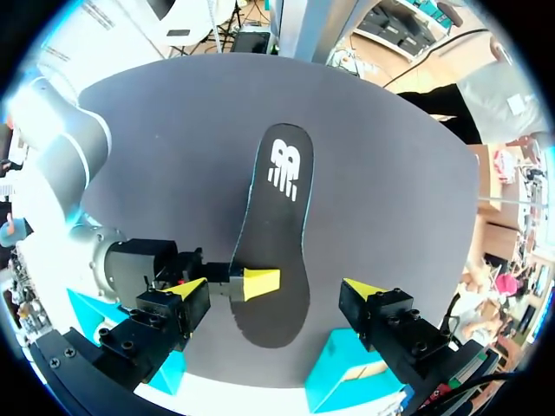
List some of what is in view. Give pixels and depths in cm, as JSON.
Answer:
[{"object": "insole", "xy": [283, 225], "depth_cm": 17.4}]

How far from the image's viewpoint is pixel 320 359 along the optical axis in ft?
1.27

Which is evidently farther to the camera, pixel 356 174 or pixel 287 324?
pixel 356 174

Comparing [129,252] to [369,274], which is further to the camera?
[369,274]

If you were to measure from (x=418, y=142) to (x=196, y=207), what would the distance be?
0.57 meters

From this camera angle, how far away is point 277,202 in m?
0.17

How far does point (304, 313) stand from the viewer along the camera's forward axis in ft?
0.60

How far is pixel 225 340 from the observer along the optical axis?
38.4 centimetres

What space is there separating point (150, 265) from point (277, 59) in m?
0.46

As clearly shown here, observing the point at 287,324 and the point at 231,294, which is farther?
the point at 287,324

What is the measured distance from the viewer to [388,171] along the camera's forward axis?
0.36 meters

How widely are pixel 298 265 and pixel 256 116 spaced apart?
11.74 inches

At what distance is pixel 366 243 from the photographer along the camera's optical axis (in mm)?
371

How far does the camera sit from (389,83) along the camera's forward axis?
105.6 centimetres

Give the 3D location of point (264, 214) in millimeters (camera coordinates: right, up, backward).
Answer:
(-10, -2, -172)

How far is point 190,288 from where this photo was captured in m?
0.09

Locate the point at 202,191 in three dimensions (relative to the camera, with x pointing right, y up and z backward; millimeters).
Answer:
(-146, 41, -345)

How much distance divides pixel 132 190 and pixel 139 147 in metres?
0.10
